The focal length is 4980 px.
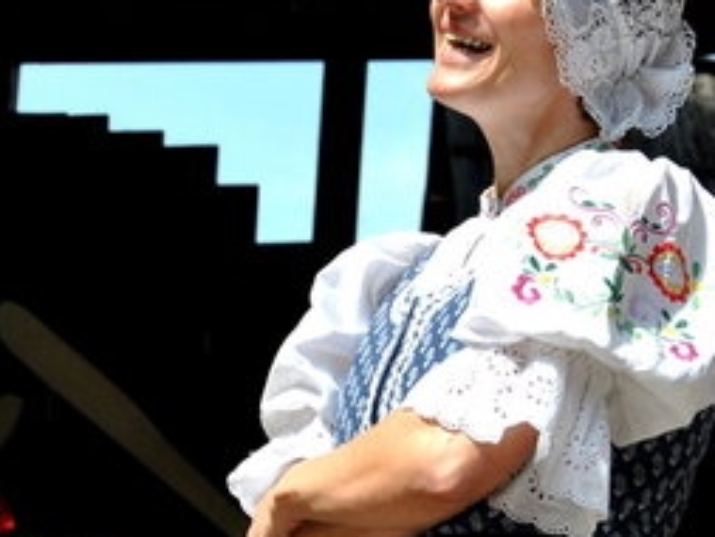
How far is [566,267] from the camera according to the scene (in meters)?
5.10

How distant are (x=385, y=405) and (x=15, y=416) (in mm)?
5930

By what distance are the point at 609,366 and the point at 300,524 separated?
41cm

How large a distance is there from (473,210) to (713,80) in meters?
1.98

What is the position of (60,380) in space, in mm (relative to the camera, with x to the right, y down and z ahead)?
(-668, 251, 11201)

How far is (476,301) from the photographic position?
16.8 feet

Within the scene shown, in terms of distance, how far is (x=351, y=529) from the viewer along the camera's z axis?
513 centimetres

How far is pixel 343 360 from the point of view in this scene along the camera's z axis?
5653 millimetres

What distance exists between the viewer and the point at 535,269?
201 inches

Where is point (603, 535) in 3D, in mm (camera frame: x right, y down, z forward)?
(255, 276, 5146)

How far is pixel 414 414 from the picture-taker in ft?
16.6

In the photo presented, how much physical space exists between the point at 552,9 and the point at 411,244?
1.28ft

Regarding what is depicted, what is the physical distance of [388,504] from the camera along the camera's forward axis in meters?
5.03

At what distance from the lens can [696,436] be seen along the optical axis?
209 inches

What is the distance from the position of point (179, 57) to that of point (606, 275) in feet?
17.9

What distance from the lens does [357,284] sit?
568 centimetres

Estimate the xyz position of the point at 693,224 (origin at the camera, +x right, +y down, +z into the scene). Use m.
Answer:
(0.36, -0.05, 5.26)
